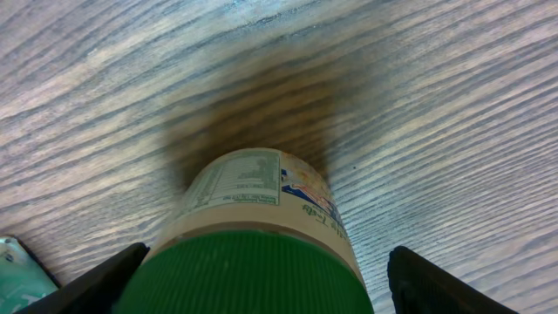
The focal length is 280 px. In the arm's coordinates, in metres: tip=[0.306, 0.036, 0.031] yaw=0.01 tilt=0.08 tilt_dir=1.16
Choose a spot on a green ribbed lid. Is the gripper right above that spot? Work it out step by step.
Green ribbed lid: pixel (254, 262)
Where the gripper would land: (274, 200)
Offset right in the image ≈ -0.006 m
Offset up in the image ≈ 0.022 m (measured parallel to the ground, though from here the point appears below the landing spot)
Image right, in the arm's axes = (cos(yaw), sin(yaw)) = (cos(0.01), sin(0.01)) = (1.000, 0.010)
Image up, in the arm's axes = (-sin(yaw), cos(yaw)) = (-0.010, 1.000)
Move = offset right × image right + offset up × image up = -0.006 × (1.000, 0.010) + 0.022 × (-0.010, 1.000) = (-0.006, 0.022) m
New position = tip + move = (0.306, 0.036) + (-0.006, 0.022) = (0.300, 0.058) m
Length of the move = √((-0.006)² + 0.022²) = 0.023 m
Lined up (within 0.02 m)? 0.023 ≥ 0.02, so no
